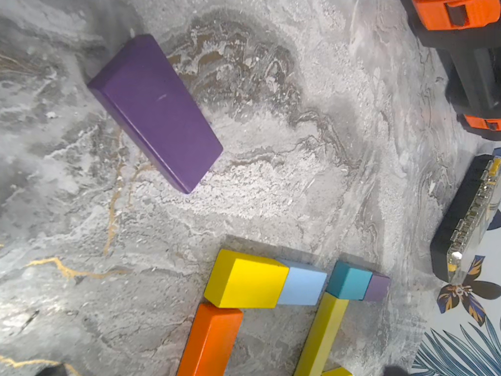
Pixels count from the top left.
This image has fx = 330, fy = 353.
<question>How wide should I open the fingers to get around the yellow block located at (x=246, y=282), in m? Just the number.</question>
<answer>0.032</answer>
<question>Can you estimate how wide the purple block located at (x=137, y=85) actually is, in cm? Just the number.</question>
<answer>3.0</answer>
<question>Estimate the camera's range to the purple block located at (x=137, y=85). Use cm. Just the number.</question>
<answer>12.6</answer>
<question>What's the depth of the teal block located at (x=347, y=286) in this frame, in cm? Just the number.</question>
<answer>31.1</answer>
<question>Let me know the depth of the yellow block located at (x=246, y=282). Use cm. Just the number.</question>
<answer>20.4</answer>
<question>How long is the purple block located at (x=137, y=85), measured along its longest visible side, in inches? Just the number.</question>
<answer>2.4</answer>
